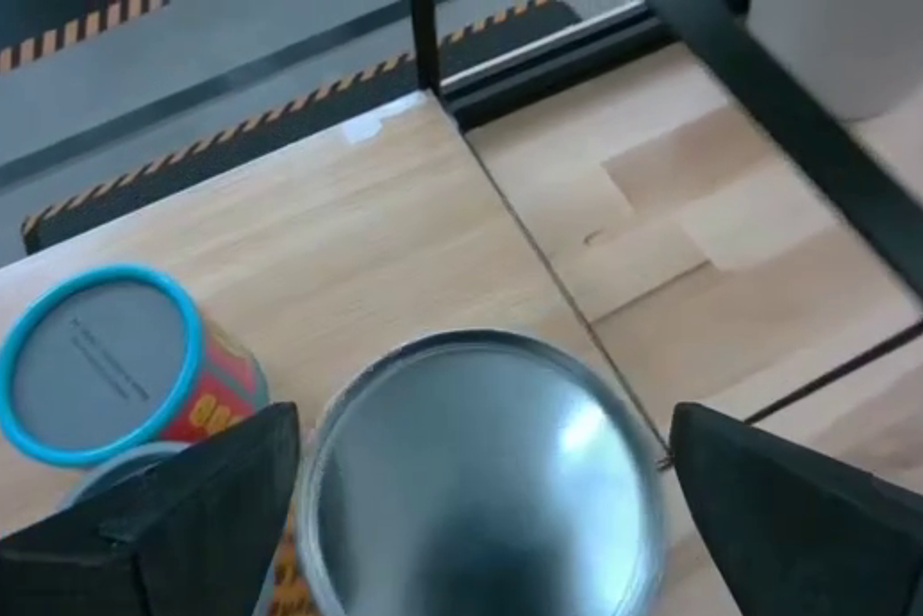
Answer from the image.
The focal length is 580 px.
the can @ 122,374 lateral side relative to the gripper	Left
forward end effector travel left to the can @ 122,374	59 mm
